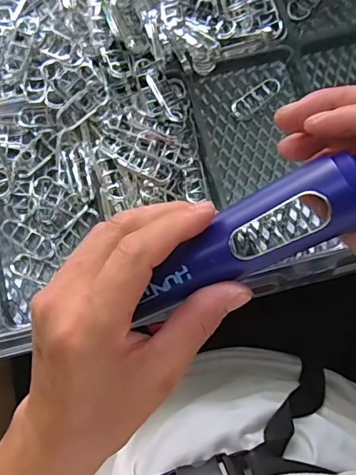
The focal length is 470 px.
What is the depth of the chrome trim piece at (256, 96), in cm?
44.4
